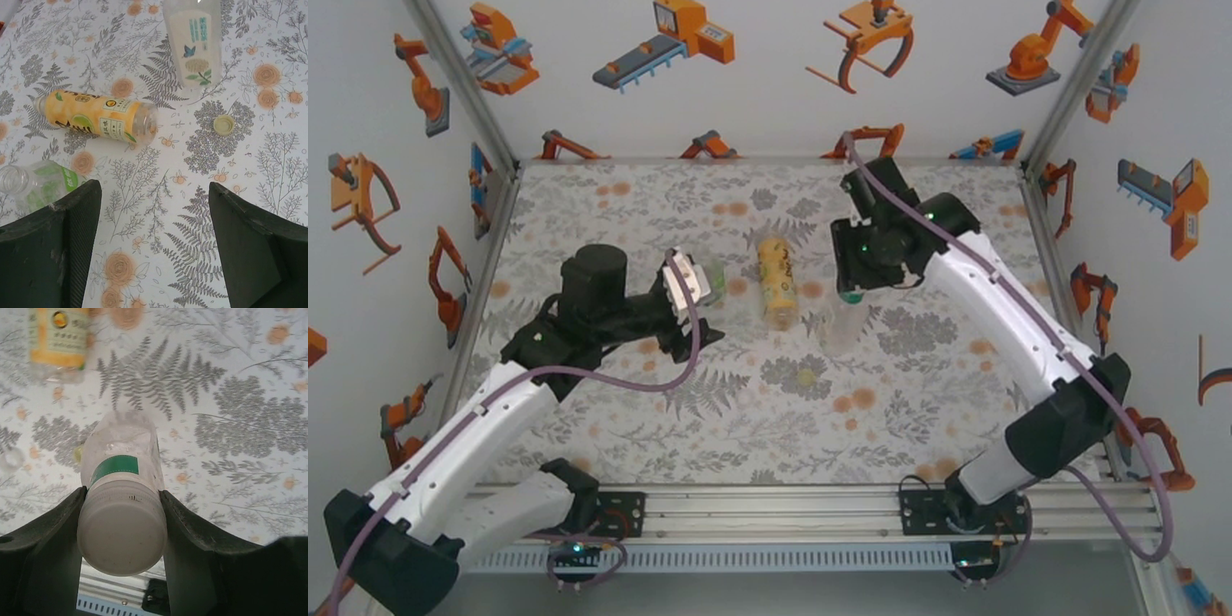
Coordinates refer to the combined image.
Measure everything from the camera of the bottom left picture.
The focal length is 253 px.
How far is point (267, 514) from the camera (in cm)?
36.6
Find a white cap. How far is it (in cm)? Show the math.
Position in the image: (122, 539)
Edge pixels: (122, 480), (122, 575)
Size in the image = 575 − 480 = 95 px
Actual size ≈ 4.5 cm
Distance from the camera = focal length × actual size / size in the image = 253 × 4.5 / 95 = 12.0 cm
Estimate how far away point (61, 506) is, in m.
0.11
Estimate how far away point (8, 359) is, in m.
0.33
